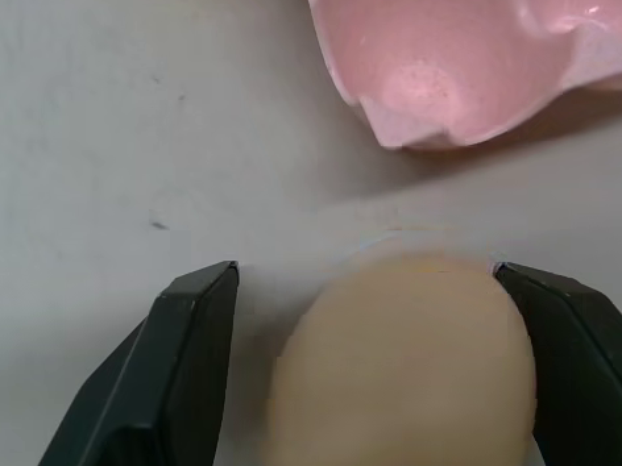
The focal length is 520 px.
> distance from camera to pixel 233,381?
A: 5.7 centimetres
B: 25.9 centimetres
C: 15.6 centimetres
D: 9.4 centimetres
D
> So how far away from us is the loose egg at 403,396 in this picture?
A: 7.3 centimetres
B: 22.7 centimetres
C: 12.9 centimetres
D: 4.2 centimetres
A
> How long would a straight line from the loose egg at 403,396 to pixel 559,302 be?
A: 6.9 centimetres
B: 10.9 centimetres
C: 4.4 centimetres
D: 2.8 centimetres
D
